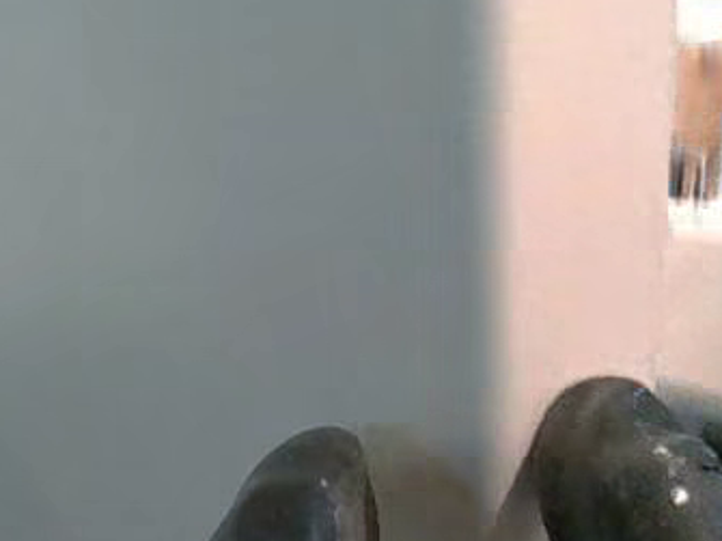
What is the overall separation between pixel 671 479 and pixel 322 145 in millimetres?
50

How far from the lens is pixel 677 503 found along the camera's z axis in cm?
7.0

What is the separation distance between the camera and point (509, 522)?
0.095 m

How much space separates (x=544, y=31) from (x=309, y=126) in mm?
27

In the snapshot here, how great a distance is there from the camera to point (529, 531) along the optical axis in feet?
0.321

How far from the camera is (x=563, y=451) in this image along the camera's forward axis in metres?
0.087

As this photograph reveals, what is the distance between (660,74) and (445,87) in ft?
0.119

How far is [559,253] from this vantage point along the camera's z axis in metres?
0.093

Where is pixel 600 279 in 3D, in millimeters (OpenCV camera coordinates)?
(28, 1, 101)

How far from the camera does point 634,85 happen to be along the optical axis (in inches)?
4.00

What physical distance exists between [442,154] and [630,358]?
0.137 feet

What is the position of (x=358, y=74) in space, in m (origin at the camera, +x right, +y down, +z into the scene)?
(0.000, -0.019, 0.090)

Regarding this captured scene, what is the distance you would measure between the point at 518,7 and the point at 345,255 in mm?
32

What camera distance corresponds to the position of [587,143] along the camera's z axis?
0.313 ft

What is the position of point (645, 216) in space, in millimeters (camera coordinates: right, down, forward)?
(35, -6, 108)

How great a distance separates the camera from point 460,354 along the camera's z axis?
89 millimetres

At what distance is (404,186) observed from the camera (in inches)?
3.54
